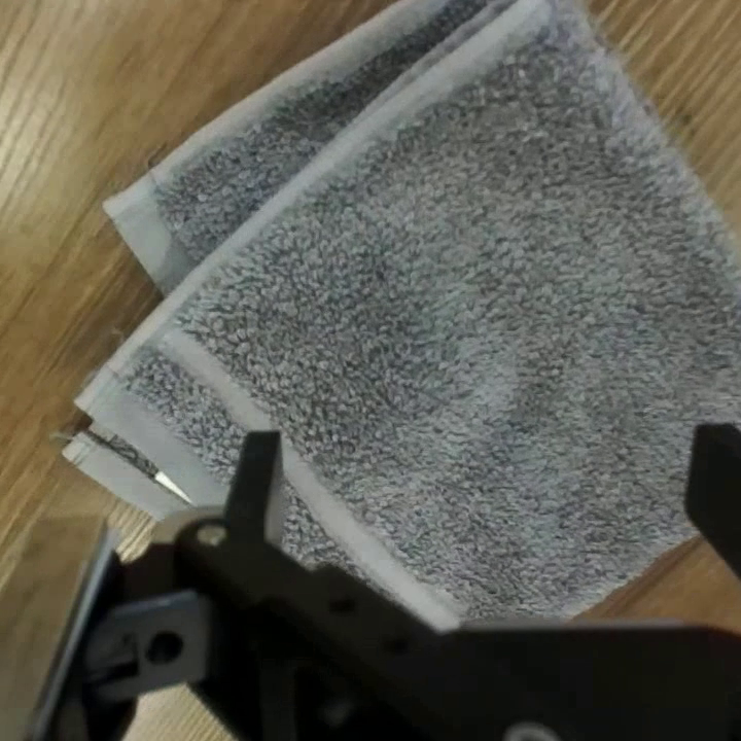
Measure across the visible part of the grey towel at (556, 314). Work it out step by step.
Real size ~ 15.4 cm
Endpoints: (299, 503), (709, 202)
Size in the image = sqrt((709 - 299)**2 + (503 - 202)**2) = 509 px
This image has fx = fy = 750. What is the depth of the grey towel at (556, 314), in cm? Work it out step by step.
Distance = focal length * real size / size in the image = 750 * 15.4 / 509 = 22.7 cm
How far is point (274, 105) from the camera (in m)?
0.20
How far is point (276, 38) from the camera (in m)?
0.20
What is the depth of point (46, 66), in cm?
20.1
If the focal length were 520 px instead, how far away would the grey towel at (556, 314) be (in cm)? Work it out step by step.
Distance = focal length * real size / size in the image = 520 * 15.4 / 509 = 15.7 cm
